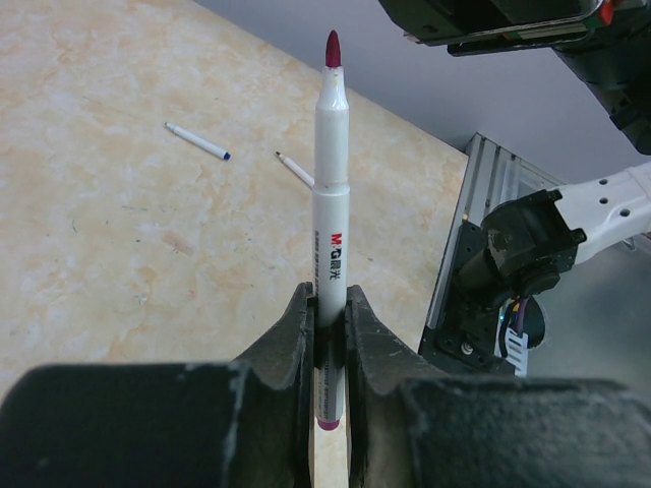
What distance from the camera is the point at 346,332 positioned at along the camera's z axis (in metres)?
0.110

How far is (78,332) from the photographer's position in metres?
0.328

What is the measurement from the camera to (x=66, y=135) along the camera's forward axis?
0.421 meters

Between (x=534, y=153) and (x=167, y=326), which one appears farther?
(x=534, y=153)

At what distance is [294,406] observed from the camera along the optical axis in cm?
7.3

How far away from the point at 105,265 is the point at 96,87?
241 mm

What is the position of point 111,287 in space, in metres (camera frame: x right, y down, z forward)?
(-0.198, 0.038, 0.355)

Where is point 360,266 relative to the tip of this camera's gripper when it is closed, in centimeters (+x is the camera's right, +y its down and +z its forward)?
(3.3, 0.6, 30.7)

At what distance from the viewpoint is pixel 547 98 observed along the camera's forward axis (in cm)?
59.2

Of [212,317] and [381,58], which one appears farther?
[381,58]

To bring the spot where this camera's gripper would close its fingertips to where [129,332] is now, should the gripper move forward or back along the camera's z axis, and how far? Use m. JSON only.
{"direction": "forward", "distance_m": 0.191}

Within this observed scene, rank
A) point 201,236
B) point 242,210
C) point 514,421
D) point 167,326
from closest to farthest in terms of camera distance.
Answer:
1. point 514,421
2. point 167,326
3. point 201,236
4. point 242,210

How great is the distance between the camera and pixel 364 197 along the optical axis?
51.6 centimetres

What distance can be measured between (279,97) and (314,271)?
50.5 centimetres

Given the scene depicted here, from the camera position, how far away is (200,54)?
1.832 ft

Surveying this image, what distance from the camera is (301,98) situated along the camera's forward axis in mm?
580

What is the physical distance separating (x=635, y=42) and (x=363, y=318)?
17.1 cm

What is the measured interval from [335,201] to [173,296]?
1.030ft

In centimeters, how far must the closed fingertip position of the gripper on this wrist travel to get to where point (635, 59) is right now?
17.4

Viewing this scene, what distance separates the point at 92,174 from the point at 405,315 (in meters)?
0.364

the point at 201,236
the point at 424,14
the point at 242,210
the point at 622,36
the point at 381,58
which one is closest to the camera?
the point at 424,14

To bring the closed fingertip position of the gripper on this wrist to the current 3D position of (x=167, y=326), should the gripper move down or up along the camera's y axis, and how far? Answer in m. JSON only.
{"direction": "down", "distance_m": 0.054}

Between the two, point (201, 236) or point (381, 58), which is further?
point (381, 58)

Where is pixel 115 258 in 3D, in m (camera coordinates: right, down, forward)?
(-0.202, 0.013, 0.370)

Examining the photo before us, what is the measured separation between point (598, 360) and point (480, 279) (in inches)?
8.18

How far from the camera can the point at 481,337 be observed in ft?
1.465

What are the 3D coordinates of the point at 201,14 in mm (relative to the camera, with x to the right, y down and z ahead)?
(-199, -355, 607)
